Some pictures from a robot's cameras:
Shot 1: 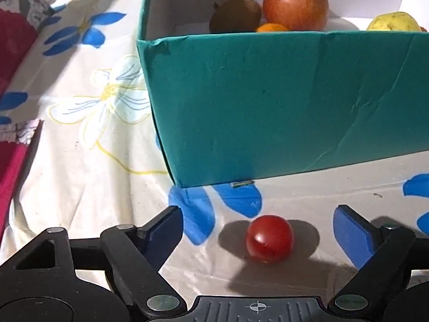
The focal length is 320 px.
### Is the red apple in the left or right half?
right

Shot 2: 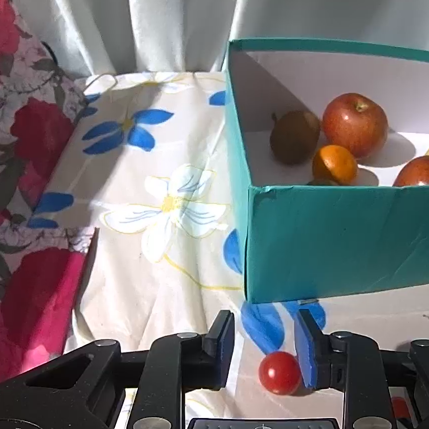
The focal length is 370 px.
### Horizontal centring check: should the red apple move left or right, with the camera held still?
left

